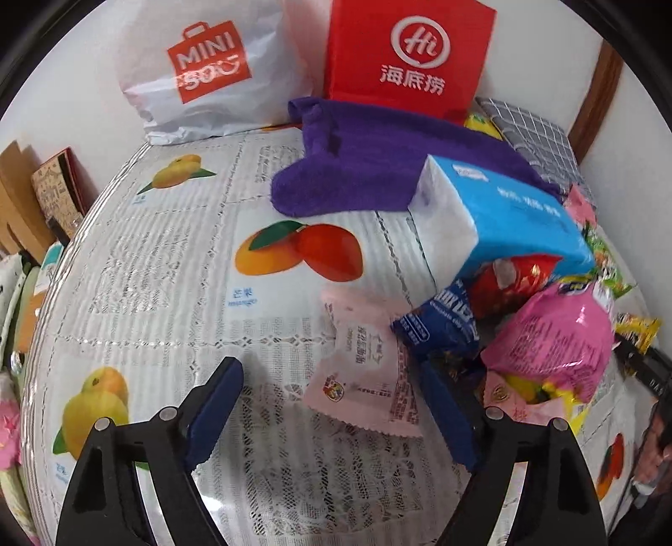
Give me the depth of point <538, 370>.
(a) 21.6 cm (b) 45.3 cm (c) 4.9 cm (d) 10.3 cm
d
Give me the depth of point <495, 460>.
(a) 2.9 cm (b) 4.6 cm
b
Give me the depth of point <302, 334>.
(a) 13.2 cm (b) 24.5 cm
a
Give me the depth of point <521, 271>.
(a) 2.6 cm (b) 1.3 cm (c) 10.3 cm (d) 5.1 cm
c
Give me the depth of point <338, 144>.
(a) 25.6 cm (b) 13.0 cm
a
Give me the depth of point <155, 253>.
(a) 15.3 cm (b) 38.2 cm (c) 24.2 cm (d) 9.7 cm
a
